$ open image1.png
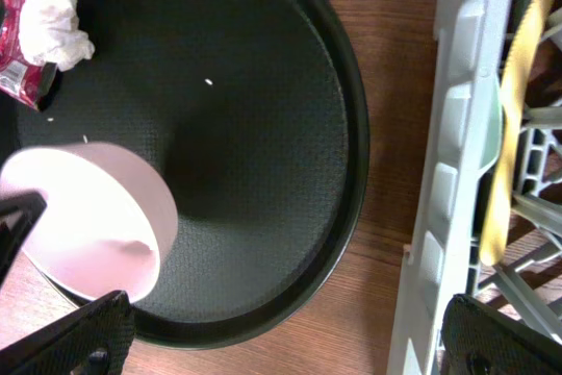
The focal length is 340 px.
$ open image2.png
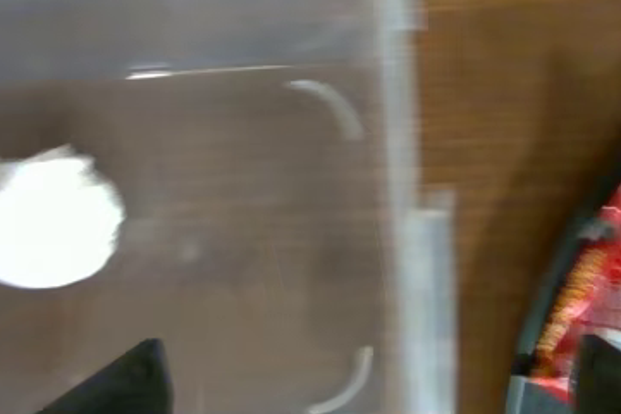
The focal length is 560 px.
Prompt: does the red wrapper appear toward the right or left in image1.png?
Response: left

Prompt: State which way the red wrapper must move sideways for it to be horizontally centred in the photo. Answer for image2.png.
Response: left

